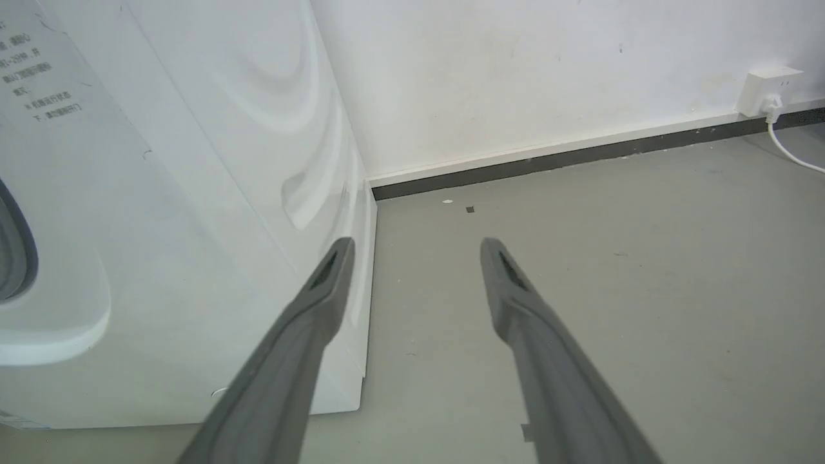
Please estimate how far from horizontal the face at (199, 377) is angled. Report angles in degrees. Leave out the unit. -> 89
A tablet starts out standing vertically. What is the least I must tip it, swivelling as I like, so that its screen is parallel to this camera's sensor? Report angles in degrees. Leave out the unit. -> 41
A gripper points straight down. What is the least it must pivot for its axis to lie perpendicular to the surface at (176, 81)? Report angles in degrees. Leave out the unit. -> 89
